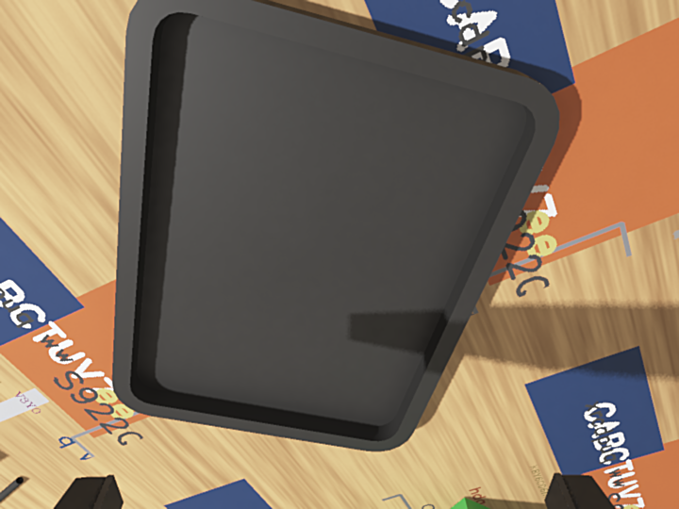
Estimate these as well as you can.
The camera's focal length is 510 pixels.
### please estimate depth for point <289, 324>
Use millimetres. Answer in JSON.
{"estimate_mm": 174}

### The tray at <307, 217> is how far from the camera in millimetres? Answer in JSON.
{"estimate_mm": 153}

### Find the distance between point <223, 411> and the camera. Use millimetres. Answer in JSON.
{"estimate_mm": 189}

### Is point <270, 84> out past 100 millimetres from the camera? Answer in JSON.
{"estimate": true}

